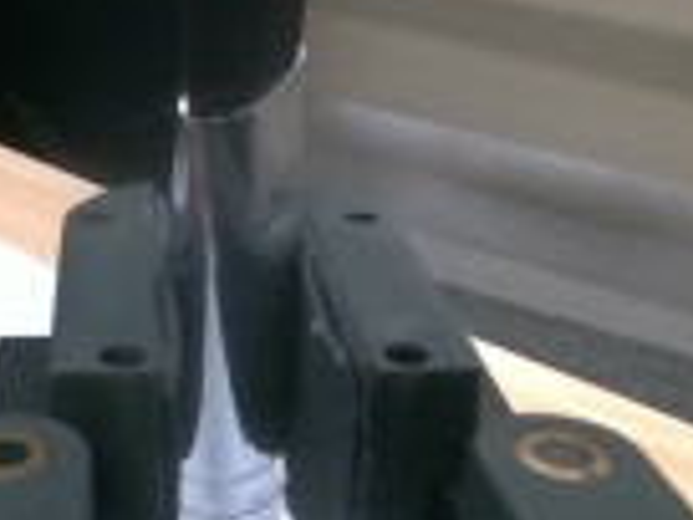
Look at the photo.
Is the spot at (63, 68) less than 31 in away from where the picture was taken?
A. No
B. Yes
A

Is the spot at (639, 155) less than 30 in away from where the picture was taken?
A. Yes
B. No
B

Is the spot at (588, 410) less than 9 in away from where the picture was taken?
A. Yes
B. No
B

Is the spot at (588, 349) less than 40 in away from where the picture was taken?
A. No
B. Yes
A

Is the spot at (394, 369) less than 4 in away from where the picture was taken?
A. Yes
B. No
A

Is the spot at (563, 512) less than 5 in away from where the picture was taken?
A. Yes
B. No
A

